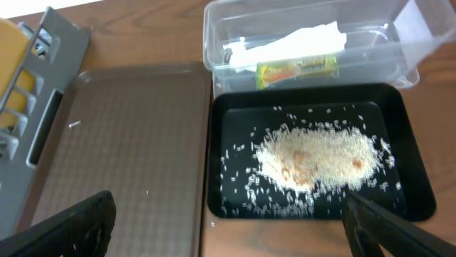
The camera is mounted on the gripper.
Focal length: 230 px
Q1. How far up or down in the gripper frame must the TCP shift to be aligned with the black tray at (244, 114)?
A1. Down: 7.1 centimeters.

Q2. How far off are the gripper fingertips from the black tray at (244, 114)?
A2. 30.1 centimeters.

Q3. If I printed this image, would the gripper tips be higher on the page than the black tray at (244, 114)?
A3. No.

